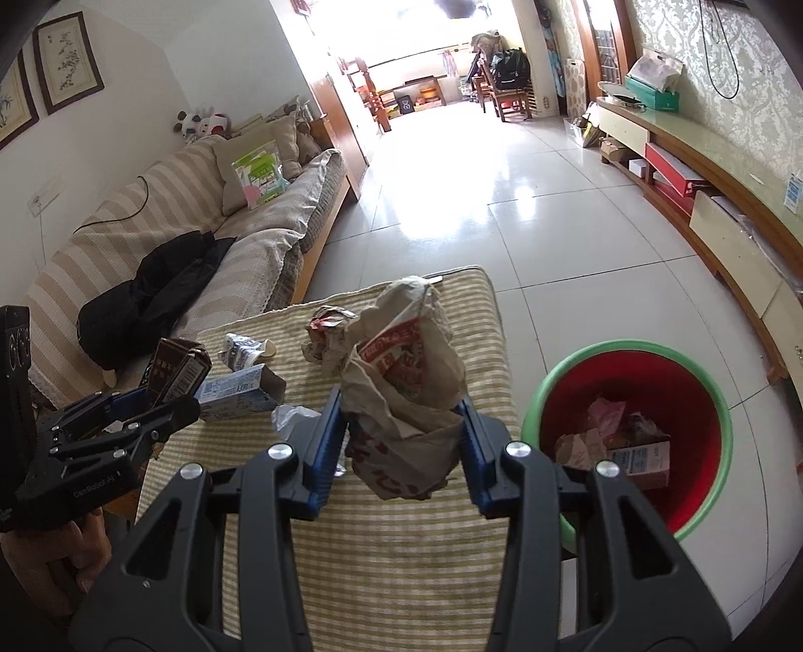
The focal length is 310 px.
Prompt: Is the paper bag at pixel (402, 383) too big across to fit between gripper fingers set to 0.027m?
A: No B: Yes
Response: B

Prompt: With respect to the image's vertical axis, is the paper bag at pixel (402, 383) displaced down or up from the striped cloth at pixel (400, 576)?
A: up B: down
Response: A

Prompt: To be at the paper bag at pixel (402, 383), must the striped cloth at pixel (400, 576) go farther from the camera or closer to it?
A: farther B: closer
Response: B

